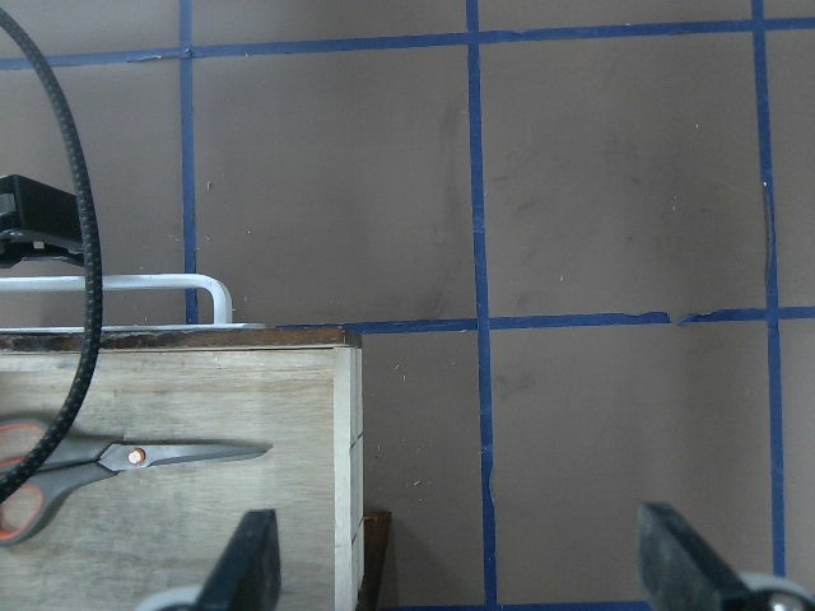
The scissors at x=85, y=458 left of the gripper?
Yes.
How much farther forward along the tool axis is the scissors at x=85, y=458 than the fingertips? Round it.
20 cm.
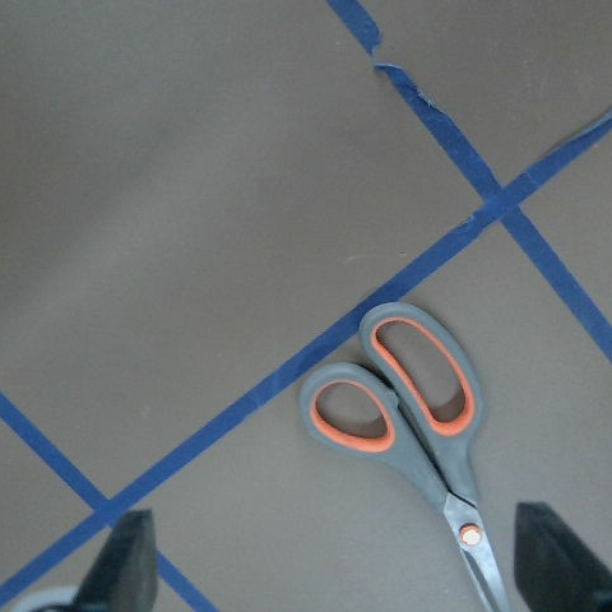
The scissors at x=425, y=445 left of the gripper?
No.
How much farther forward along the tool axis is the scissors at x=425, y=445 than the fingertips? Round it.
12 cm.
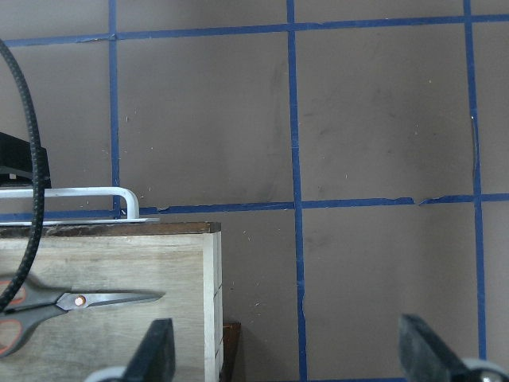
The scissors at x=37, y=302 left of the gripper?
Yes.
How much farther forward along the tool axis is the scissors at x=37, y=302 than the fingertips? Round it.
20 cm.
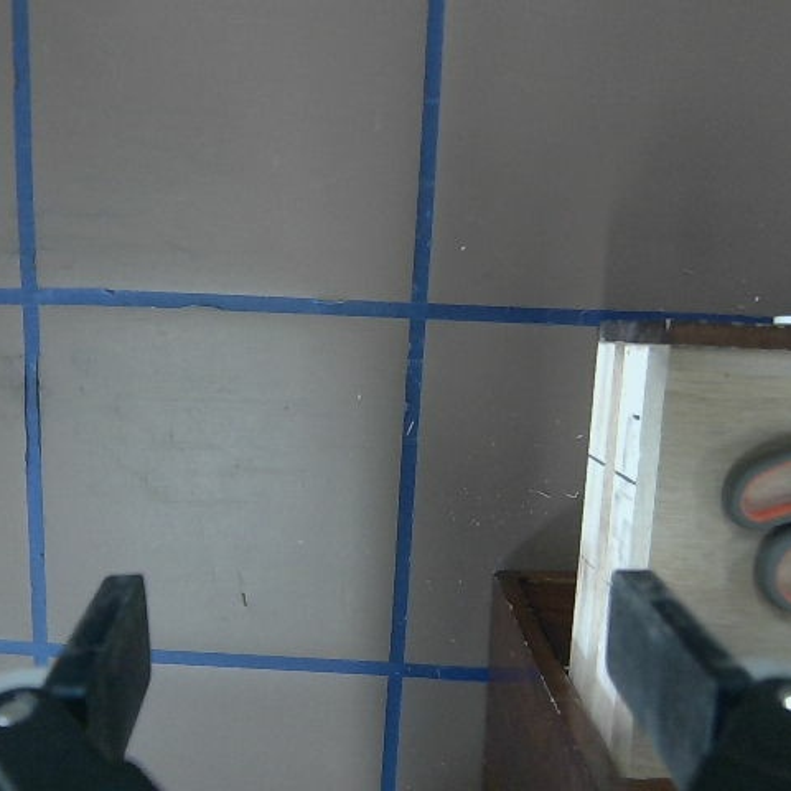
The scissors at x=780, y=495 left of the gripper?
No.
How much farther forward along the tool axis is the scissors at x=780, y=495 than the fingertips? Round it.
20 cm.
